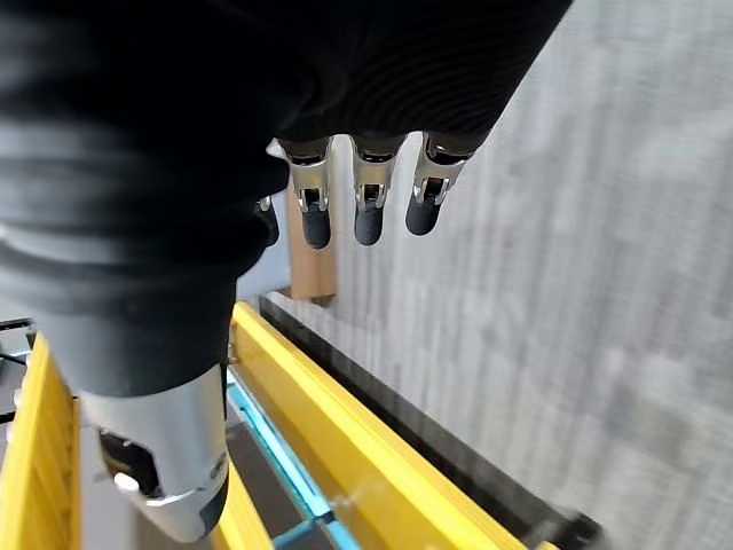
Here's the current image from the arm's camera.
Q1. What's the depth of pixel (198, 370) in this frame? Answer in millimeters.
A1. 66 mm.

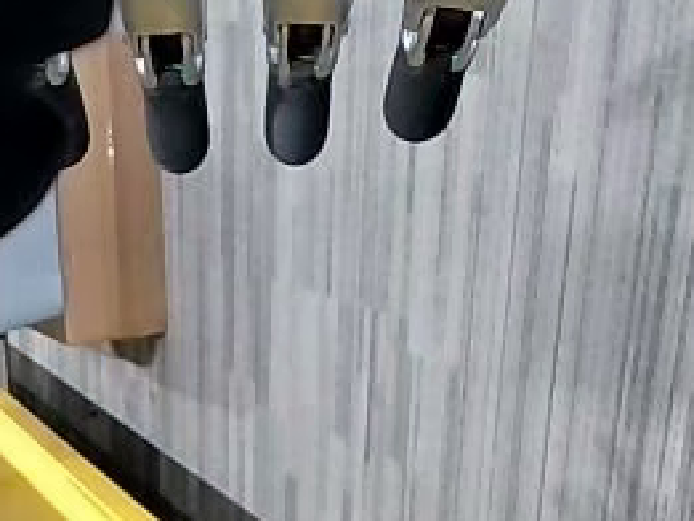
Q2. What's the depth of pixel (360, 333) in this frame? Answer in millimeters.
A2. 786 mm.

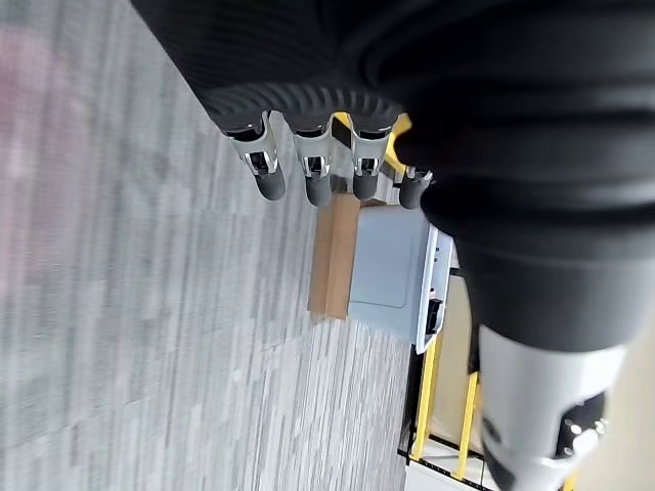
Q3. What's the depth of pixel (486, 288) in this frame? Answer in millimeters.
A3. 64 mm.

